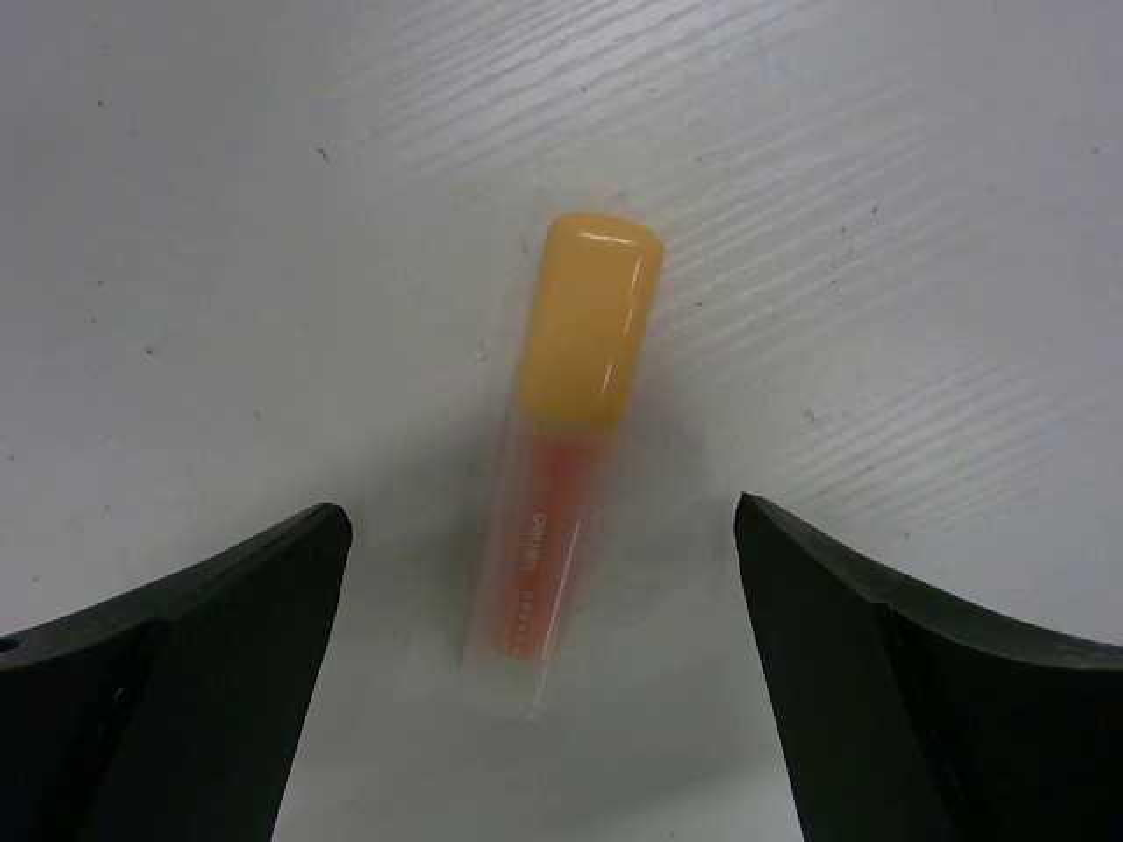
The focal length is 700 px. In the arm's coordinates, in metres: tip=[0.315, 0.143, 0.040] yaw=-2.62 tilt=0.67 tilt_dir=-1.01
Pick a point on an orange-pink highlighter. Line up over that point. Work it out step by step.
Orange-pink highlighter: pixel (558, 476)
Going straight down, the gripper lands at: (542, 507)
Gap right in the image ≈ 0.004 m
Gap up in the image ≈ 0.008 m
Image right, in the arm's axes = (cos(yaw), sin(yaw)) = (cos(-2.62), sin(-2.62)) = (-0.867, -0.498)
Image up, in the arm's axes = (-sin(yaw), cos(yaw)) = (0.498, -0.867)
Move = gap right × image right + gap up × image up = 0.004 × (-0.867, -0.498) + 0.008 × (0.498, -0.867) = (0.001, -0.009) m
Goal = tip + move = (0.315, 0.143) + (0.001, -0.009) = (0.316, 0.134) m
Length of the move = √(0.001² + (-0.009)²) = 0.009 m
Already lined up (within 0.02 m)? 0.009 < 0.02, so yes
